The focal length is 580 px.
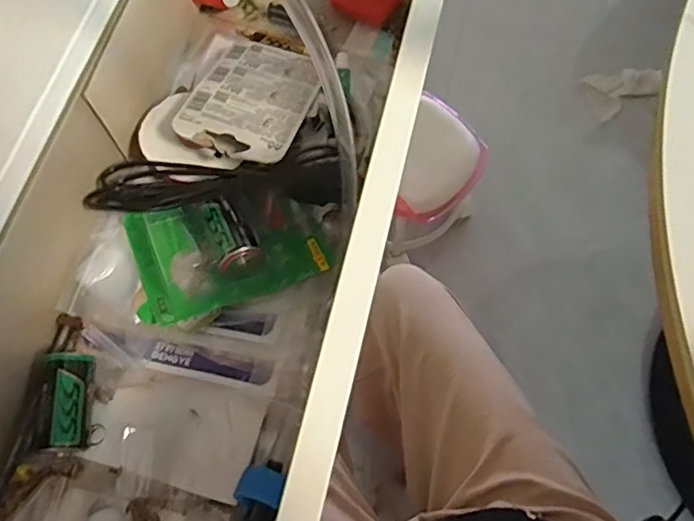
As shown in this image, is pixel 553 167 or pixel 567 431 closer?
pixel 567 431

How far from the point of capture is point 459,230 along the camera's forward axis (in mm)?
1231

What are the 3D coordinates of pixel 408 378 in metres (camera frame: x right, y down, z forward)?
(0.069, 0.133, 0.653)

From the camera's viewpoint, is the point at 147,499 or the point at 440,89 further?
the point at 440,89

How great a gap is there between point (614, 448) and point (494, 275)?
0.39m

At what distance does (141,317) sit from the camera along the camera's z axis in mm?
378

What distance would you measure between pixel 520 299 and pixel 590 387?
21.5 centimetres

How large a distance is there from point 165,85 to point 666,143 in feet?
1.32

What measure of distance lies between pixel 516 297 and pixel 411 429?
25.27 inches

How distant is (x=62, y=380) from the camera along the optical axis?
0.35 metres

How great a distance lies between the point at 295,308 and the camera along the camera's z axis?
1.258 feet

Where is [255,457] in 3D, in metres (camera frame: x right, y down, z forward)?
(-0.057, 0.122, 0.359)

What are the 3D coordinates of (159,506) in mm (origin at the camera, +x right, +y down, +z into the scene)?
(-113, 148, 351)

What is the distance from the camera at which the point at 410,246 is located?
3.832 feet

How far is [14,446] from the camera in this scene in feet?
1.18

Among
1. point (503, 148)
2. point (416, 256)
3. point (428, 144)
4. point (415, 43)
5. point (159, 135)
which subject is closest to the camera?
point (415, 43)

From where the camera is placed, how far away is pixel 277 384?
36.6 centimetres

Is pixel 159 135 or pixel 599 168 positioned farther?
pixel 599 168

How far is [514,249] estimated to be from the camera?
126.2 centimetres

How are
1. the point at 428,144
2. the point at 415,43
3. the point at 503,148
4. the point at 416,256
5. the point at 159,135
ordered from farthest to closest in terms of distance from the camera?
the point at 503,148
the point at 416,256
the point at 428,144
the point at 159,135
the point at 415,43

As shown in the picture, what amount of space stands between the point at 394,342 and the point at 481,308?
0.53m

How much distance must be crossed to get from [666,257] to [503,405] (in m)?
0.25

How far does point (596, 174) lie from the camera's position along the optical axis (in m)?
1.36
